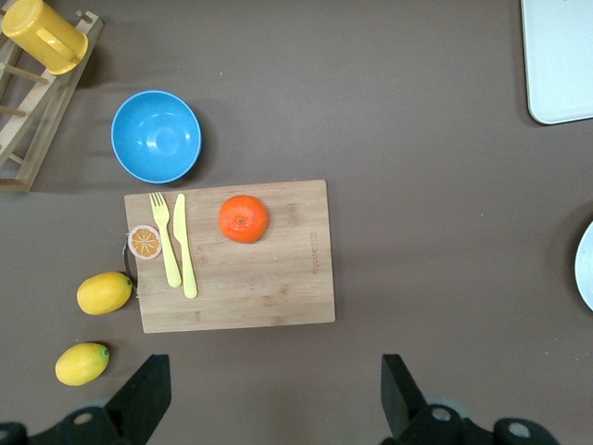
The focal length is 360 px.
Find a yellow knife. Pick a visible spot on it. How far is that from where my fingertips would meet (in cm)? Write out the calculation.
Where the fingertips would meet: pixel (276, 362), depth: about 16.4 cm
Yellow knife: pixel (180, 224), depth: about 58.3 cm
Ahead = object depth - fingertip depth = 58.3 - 16.4 = 41.9 cm
Right of the fingertips: about -18.4 cm
Down from the fingertips: about -6.5 cm
Distance = sqrt(ahead^2 + right^2 + down^2) = sqrt(41.9^2 + (-18.4)^2 + (-6.5)^2) = 46.2 cm
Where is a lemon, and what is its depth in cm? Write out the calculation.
Location: (85, 361)
Edges: (73, 346), (91, 380)
Apparent size = sqrt((91 - 73)^2 + (380 - 346)^2) = 38 px
Actual size: about 6.5 cm
Depth = focal length * actual size / apparent size = 360 * 6.5 / 38 = 61.6 cm
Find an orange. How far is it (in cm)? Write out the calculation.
Location: (244, 213)
Edges: (219, 218), (268, 218)
Apparent size = 268 - 219 = 49 px
Actual size: about 7.3 cm
Depth = focal length * actual size / apparent size = 360 * 7.3 / 49 = 53.6 cm
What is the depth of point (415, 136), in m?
0.57
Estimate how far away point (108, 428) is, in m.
0.10
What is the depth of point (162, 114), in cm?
55.7
